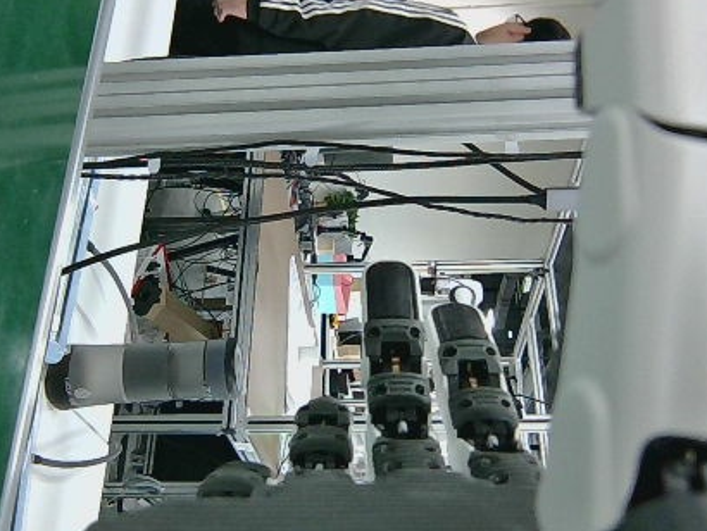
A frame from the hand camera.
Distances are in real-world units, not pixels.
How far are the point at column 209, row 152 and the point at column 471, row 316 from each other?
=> Around 324 mm.
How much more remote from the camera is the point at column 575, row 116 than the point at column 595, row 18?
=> 427 mm, approximately.
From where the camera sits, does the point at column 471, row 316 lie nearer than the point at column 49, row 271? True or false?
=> True.
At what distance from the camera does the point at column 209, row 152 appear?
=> 526 mm.
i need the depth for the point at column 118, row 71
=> The point at column 118, row 71 sits about 529 mm away.
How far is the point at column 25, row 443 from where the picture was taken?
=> About 271 mm.
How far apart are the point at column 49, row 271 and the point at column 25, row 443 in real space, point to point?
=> That's roughly 63 mm.
